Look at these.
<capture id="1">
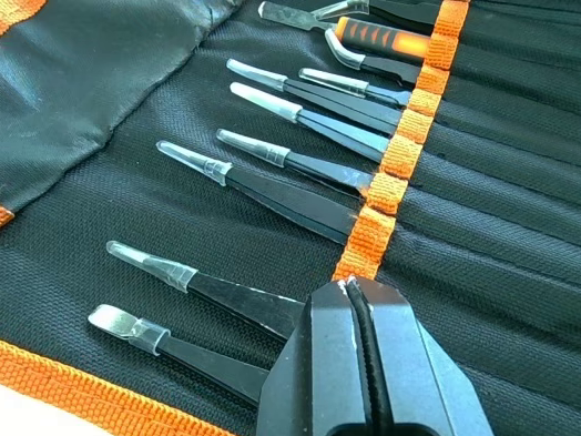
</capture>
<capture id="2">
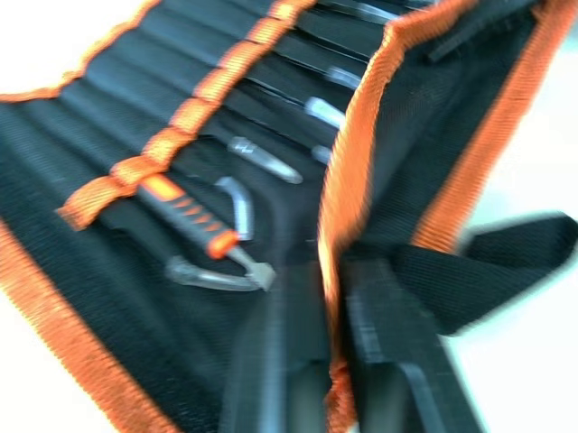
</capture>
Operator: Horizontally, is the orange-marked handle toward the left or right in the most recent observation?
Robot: left
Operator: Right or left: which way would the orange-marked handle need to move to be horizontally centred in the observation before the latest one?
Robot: left
